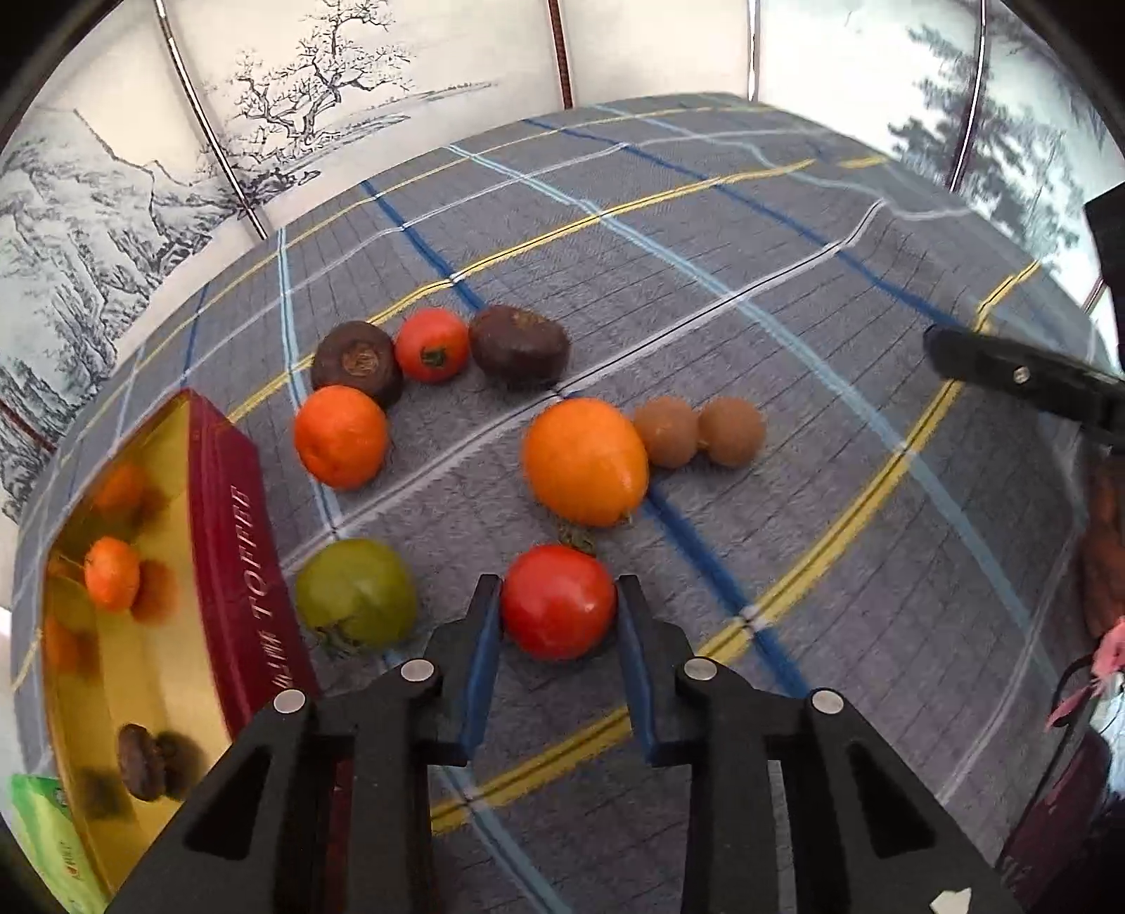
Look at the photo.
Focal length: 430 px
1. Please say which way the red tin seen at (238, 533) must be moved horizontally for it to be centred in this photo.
Right.
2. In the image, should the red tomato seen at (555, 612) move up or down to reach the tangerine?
Up.
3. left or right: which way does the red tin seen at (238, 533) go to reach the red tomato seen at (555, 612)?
Right.
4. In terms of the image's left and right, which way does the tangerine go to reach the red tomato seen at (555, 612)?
Right.
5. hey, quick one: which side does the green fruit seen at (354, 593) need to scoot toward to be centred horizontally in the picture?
Right.
